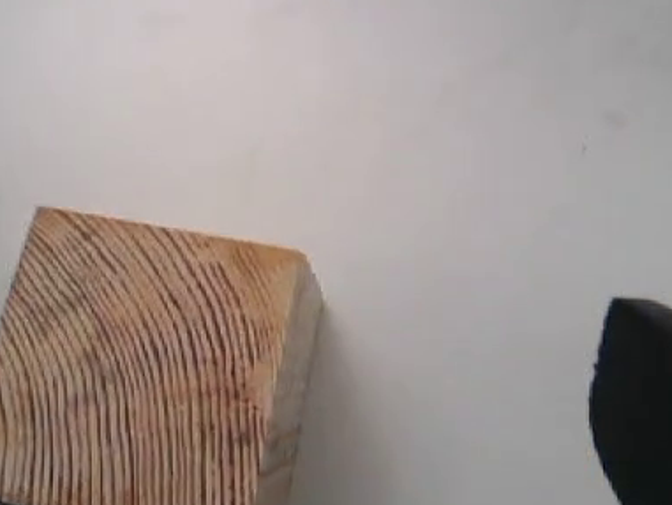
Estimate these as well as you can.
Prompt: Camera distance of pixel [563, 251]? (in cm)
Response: 31.1 centimeters

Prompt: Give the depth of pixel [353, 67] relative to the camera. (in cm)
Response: 33.3 centimeters

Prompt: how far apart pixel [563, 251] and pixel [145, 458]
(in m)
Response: 0.162 meters

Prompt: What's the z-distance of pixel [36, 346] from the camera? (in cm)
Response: 23.3 centimeters

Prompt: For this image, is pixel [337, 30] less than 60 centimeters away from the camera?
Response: Yes

